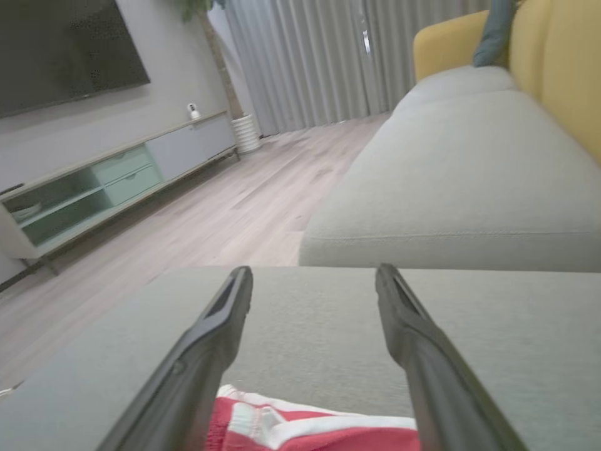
Which has more distance from the camera: pixel (208, 351) or pixel (8, 317)?
Answer: pixel (8, 317)
Depth to pixel (143, 277), please.
Answer: 1.44 metres
Tell me the distance between the camera and pixel (393, 86).
Answer: 3.39 metres
Which is nearer in depth, pixel (455, 40) or pixel (220, 52)?
Answer: pixel (455, 40)
